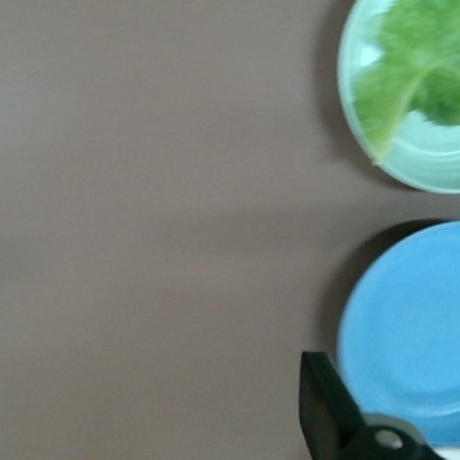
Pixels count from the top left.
Judged from the camera's view, is the sentence 'the lettuce leaf is not on the gripper's left' true or false? True.
Does the plate at (453, 328) come after or before the image centre in a left-to-right scan? After.
In the camera image, if the gripper moves a little to the left, is it moving away from or toward the lettuce leaf? Away from.
